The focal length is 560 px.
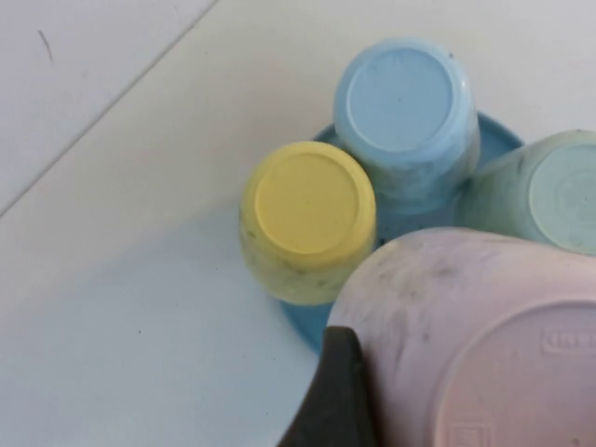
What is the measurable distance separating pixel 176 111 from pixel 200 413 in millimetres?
216

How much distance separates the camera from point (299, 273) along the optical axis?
0.236 meters

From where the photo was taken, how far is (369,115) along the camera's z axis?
24.8 centimetres

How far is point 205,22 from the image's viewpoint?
420 mm

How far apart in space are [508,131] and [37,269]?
34.7cm

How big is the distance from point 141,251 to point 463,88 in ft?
0.837

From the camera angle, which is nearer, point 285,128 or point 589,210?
point 589,210

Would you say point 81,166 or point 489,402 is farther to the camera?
point 81,166

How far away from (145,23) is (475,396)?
1.182 ft

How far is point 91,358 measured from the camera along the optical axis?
0.401 meters

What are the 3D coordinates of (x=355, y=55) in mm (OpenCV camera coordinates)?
(43, -125, 403)

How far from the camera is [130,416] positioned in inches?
15.41

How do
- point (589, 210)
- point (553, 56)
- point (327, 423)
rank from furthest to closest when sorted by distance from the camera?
point (553, 56), point (589, 210), point (327, 423)

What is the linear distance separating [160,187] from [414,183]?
0.692 ft

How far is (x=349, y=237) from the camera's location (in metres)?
0.234

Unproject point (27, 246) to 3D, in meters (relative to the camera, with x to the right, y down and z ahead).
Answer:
(-0.197, 0.011, 0.418)

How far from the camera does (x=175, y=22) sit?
15.92 inches

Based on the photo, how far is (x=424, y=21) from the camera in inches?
15.75

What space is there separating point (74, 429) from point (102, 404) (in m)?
0.027

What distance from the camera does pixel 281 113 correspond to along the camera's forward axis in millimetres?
406

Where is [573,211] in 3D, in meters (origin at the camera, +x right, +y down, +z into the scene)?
(0.113, -0.008, 0.230)

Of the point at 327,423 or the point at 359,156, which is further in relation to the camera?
the point at 359,156

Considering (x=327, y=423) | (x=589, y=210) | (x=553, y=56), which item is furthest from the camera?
(x=553, y=56)
